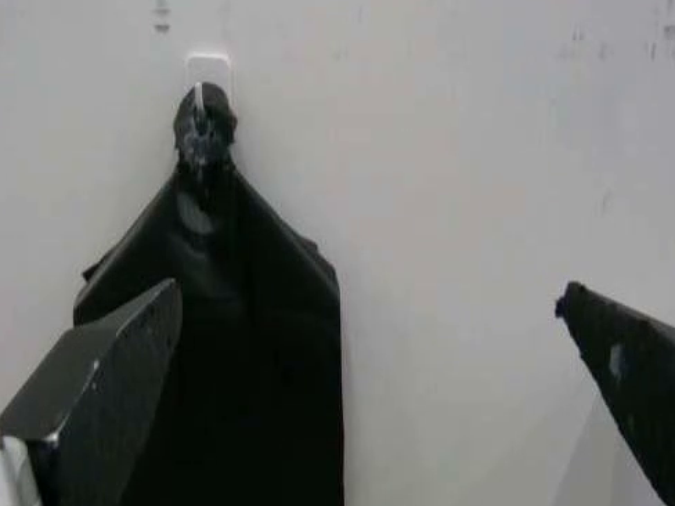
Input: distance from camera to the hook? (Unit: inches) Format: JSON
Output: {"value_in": 20.3}
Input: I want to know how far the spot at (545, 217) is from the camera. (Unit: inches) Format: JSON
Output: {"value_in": 21.1}
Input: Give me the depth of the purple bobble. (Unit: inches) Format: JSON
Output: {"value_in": null}
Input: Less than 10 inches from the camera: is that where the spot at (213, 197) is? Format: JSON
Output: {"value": false}
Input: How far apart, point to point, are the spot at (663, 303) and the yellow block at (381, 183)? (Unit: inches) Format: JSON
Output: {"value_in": null}
